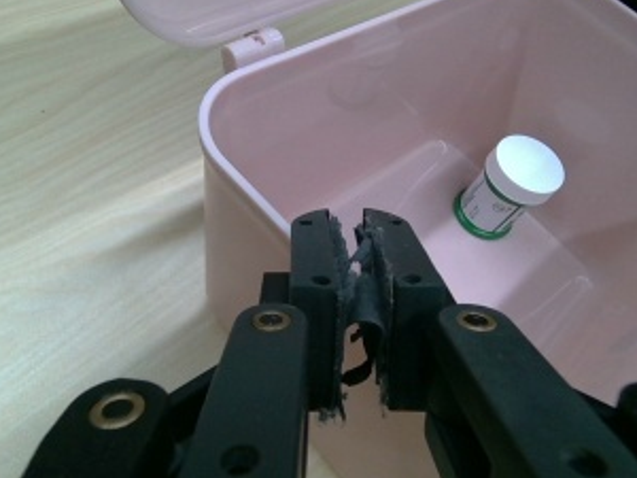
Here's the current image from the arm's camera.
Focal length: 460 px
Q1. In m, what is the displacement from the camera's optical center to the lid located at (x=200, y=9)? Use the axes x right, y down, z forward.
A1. -0.033, -0.067, 0.142

